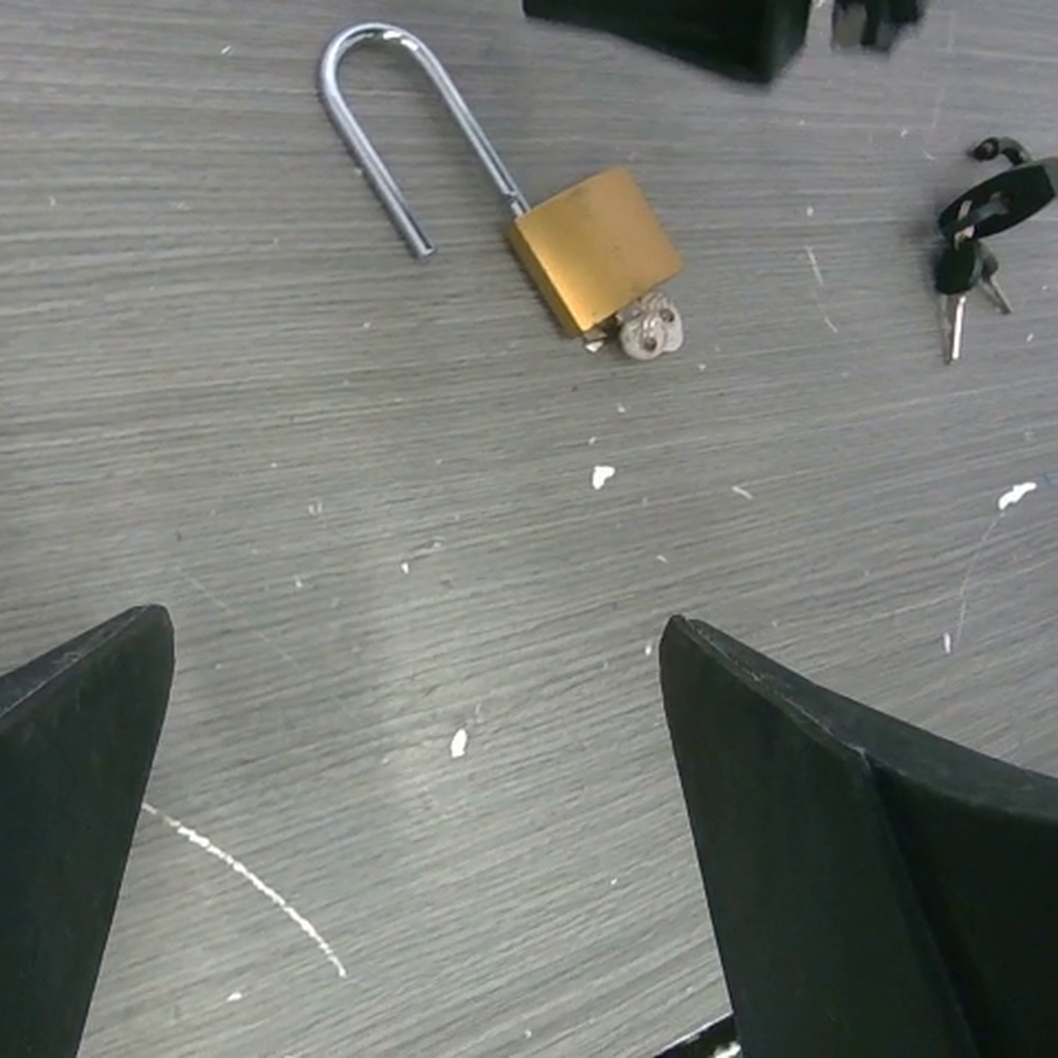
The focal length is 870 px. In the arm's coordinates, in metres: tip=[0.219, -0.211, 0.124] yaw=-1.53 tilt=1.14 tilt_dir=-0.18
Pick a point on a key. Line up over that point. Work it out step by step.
Key: pixel (962, 263)
Going straight down, the gripper lands at: (253, 665)
Error right in the picture ≈ 0.306 m
Error up in the picture ≈ 0.187 m
Picture right, in the arm's axes = (cos(yaw), sin(yaw)) = (cos(-1.53), sin(-1.53)) = (0.041, -0.999)
Picture up, in the arm's axes = (-sin(yaw), cos(yaw)) = (0.999, 0.041)
Move = error right × picture right + error up × picture up = 0.306 × (0.041, -0.999) + 0.187 × (0.999, 0.041) = (0.199, -0.298) m
Goal = tip + move = (0.219, -0.211) + (0.199, -0.298) = (0.418, -0.509) m
Length of the move = √(0.199² + (-0.298)²) = 0.358 m
Lined up before the move (within 0.02 m)? 0.358 ≥ 0.02, so no
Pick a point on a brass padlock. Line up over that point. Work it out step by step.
Brass padlock: pixel (594, 247)
Going straight down, the gripper lands at: (253, 665)
Error right in the picture ≈ 0.105 m
Error up in the picture ≈ 0.144 m
Picture right, in the arm's axes = (cos(yaw), sin(yaw)) = (cos(-1.53), sin(-1.53)) = (0.041, -0.999)
Picture up, in the arm's axes = (-sin(yaw), cos(yaw)) = (0.999, 0.041)
Move = error right × picture right + error up × picture up = 0.105 × (0.041, -0.999) + 0.144 × (0.999, 0.041) = (0.148, -0.099) m
Goal = tip + move = (0.219, -0.211) + (0.148, -0.099) = (0.367, -0.310) m
Length of the move = √(0.148² + (-0.099)²) = 0.178 m
Lined up before the move (within 0.02 m)? 0.178 ≥ 0.02, so no
